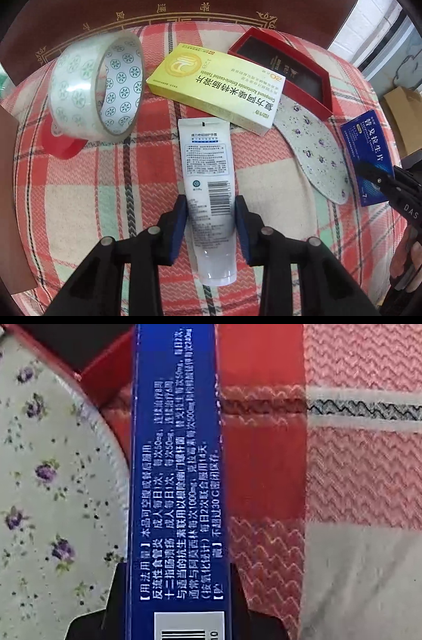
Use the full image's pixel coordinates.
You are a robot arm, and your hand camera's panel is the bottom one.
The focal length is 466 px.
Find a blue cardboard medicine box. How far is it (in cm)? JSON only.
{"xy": [175, 545], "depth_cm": 8.5}
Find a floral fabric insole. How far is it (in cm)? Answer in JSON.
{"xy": [28, 485], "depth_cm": 16.4}
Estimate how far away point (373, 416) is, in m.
0.146
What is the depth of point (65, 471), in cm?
16.4
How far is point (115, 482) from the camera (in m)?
0.157
